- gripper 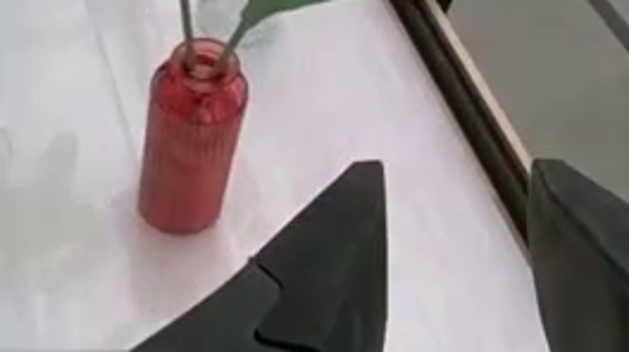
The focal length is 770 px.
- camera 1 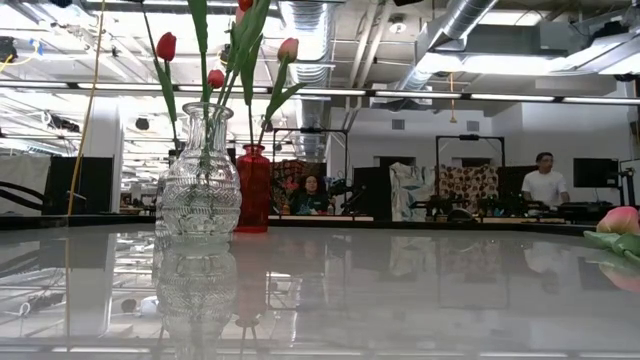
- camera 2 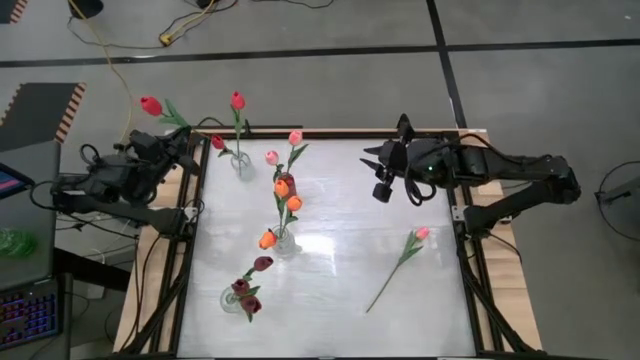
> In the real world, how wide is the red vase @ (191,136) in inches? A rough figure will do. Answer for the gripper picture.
2
